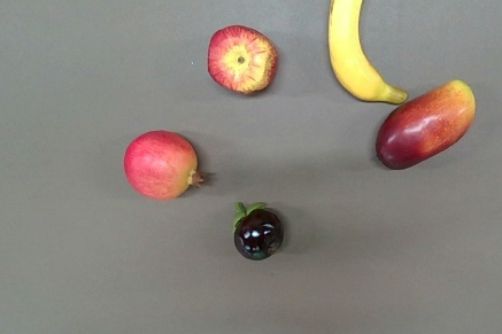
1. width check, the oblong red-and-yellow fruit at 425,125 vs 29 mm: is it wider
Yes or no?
yes
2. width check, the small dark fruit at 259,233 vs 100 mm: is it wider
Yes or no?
no
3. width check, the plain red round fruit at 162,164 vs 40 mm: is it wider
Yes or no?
yes
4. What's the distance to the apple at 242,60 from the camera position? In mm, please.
It's roughly 443 mm from the lens.
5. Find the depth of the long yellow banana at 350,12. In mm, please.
Depth: 453 mm.
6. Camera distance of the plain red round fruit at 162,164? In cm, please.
The camera is 46.9 cm from the plain red round fruit at 162,164.
